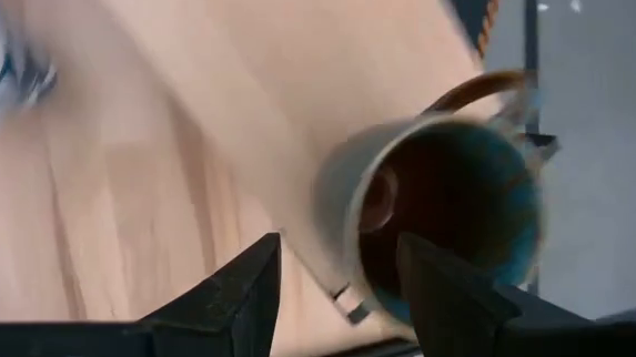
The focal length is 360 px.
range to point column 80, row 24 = 33 cm
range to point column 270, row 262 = 8 cm
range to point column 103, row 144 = 34 cm
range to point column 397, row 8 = 26 cm
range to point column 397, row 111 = 27 cm
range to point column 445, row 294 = 8 cm
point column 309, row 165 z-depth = 25 cm
